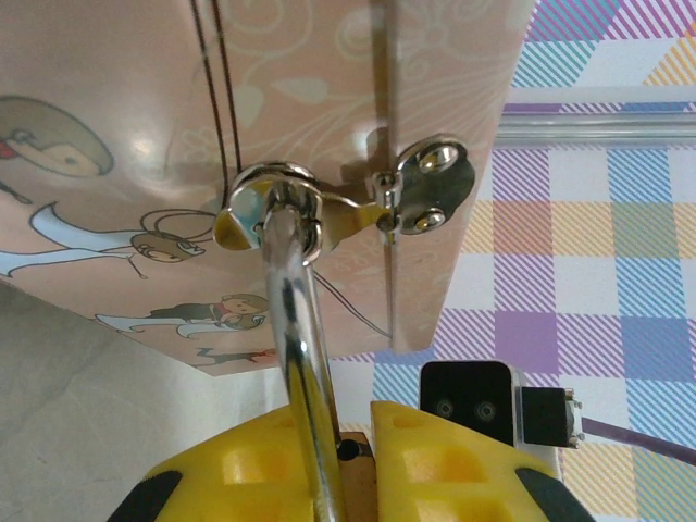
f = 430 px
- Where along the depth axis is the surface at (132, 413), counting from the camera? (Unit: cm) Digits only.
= 17.9
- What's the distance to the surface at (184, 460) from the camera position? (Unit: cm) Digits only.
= 6.6
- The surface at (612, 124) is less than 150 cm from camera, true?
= yes
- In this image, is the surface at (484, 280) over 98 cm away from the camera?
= no
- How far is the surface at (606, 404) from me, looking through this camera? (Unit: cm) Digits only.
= 58.7
